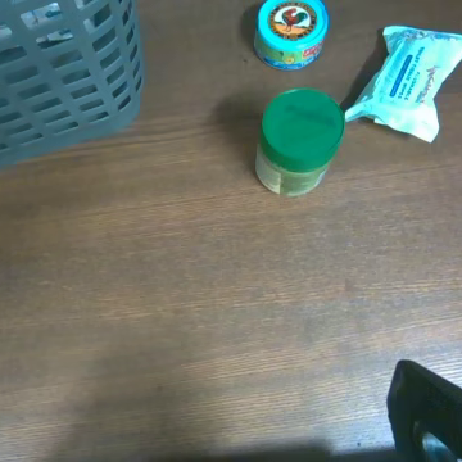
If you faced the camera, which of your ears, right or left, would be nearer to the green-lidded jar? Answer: left
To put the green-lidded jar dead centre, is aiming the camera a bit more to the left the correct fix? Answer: no
